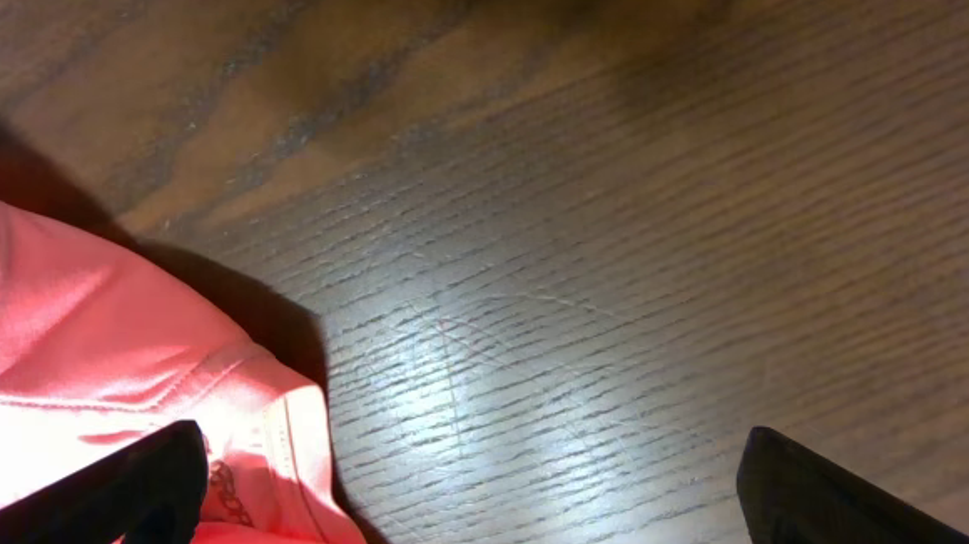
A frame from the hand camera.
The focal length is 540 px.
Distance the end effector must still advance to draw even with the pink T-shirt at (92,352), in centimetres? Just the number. 4.4
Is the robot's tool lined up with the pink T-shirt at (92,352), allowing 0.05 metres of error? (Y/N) N
